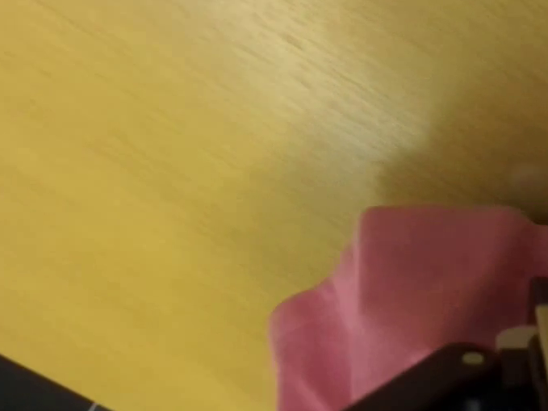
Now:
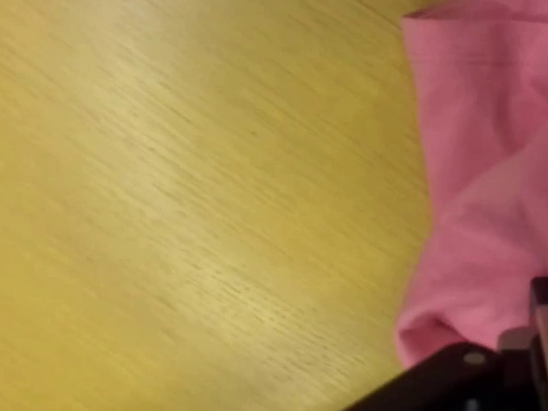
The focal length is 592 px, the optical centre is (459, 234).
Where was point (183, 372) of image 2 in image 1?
[321, 123]
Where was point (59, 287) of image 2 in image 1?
[175, 27]
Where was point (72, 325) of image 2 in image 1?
[197, 72]
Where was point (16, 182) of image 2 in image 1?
out of view
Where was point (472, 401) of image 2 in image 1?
on the gripper
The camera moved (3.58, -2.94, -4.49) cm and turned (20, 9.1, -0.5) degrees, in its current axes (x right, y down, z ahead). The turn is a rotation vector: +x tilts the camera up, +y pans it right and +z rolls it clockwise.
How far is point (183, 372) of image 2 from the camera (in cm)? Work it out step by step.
In image 1: (321, 123)
Lens distortion: small
Corrected for the turn = (321, 123) rotated by (-20, -9.1, 0.5) degrees = (217, 330)
Parallax in y = 330 - 372 = -42 px
Pixels from centre = 330 - 234 = 96 px
Depth = (focal length * move down - pixels from centre * move ahead) / parallax = (592 * (-2.94) - 96 * (-4.49)) / (-42) = (-1740.48 - (-431.04)) / (-42) = -1309.44 / (-42) = 31.2 cm
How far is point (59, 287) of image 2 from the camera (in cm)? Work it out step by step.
In image 1: (175, 27)
Lens distortion: small
Corrected for the turn = (175, 27) rotated by (-20, -9.1, 0.5) degrees = (72, 230)
Parallax in y = 230 - 287 = -57 px
Pixels from centre = 230 - 234 = -4 px
Depth = (focal length * move down - pixels from centre * move ahead) / parallax = (592 * (-2.94) - (-4) * (-4.49)) / (-57) = (-1740.48 - 17.96) / (-57) = -1758.44 / (-57) = 30.8 cm
